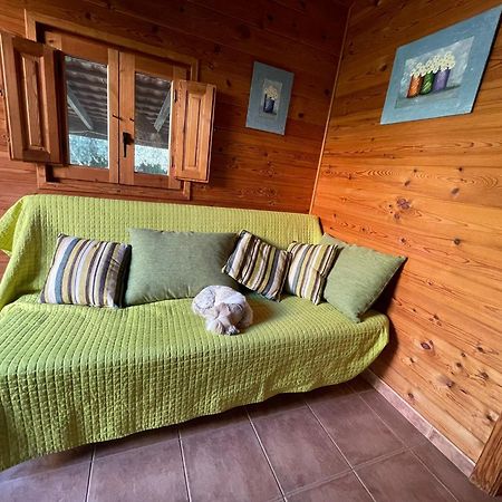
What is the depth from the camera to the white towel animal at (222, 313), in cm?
134.9
